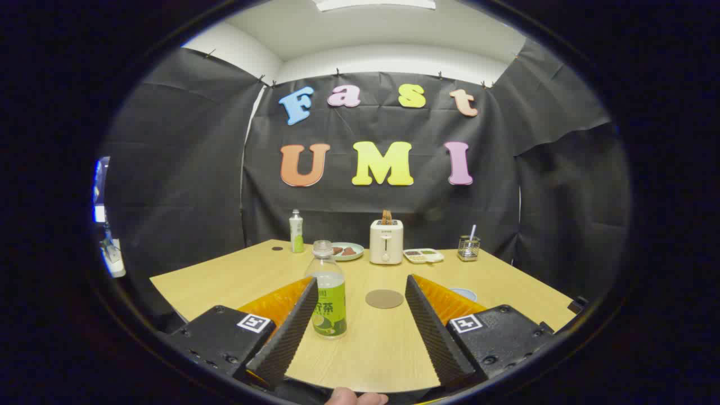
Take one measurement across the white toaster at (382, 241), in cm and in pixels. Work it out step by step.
Physical size ≈ 12.1 cm
Edges: (369, 241), (403, 241)
Size in pixels = 403 − 369 = 34 px
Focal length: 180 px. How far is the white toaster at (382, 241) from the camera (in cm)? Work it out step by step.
Distance = focal length × physical size / size in pixels = 180 × 12.1 / 34 = 64.1 cm
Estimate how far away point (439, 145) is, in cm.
94.4
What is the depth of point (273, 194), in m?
0.966
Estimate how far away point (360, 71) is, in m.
0.997
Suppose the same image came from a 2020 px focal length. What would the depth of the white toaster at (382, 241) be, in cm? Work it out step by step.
Distance = focal length × physical size / size in pixels = 2020 × 12.1 / 34 = 718.9 cm
